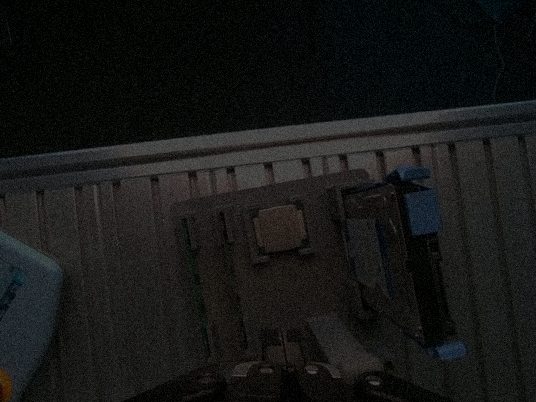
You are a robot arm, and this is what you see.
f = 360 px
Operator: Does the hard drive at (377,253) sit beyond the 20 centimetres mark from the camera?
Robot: yes
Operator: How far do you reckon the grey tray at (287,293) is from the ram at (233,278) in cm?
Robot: It comes to 5.7 centimetres.
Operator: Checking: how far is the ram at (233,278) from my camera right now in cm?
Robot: The camera is 34.9 centimetres from the ram at (233,278).
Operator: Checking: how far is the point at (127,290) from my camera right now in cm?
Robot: Roughly 36.5 centimetres from the viewpoint.
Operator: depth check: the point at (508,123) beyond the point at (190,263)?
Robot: yes
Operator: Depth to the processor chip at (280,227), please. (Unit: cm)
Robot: Depth: 35.2 centimetres.
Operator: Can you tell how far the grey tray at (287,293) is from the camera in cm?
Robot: Around 36.2 centimetres.
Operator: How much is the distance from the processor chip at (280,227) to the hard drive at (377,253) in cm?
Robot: About 11.0 centimetres apart.
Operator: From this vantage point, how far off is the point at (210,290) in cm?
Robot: It's about 36.0 centimetres away.
